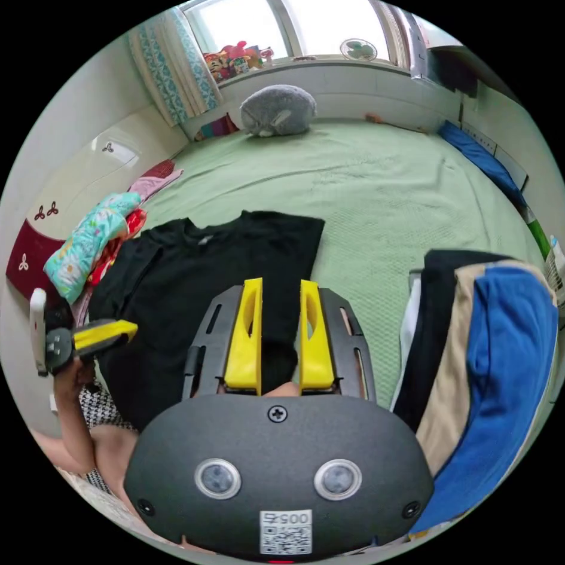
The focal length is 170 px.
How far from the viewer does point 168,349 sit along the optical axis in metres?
0.26

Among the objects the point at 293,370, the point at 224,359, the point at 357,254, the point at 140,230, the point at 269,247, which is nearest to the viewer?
the point at 224,359

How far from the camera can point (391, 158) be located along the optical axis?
16.89 inches

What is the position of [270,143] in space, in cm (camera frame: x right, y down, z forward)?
(-6.4, -72.7, 69.8)

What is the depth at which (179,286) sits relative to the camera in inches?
12.49

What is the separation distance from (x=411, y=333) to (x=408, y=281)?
0.09 meters

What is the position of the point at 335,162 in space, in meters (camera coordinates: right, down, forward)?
(0.179, -0.410, 0.468)

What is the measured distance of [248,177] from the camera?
0.50 meters

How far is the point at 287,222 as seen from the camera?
32.1 centimetres

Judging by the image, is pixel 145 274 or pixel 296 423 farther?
pixel 145 274

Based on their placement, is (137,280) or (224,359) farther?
(137,280)

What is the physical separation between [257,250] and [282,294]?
0.352 feet

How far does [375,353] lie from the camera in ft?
0.63

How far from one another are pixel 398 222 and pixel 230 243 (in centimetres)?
35.2

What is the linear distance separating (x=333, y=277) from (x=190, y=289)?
0.28 meters

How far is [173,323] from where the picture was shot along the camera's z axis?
0.924 feet

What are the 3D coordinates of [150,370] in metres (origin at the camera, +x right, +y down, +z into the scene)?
(-0.263, 0.172, 0.241)

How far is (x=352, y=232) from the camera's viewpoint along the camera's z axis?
29.5 centimetres

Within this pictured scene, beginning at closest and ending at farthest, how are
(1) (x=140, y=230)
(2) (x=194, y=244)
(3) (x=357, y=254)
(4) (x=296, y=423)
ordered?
1. (4) (x=296, y=423)
2. (3) (x=357, y=254)
3. (2) (x=194, y=244)
4. (1) (x=140, y=230)

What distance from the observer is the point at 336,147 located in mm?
539

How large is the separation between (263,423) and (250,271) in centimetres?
27.1

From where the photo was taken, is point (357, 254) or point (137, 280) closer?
point (357, 254)

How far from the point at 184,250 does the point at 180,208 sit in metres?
0.29
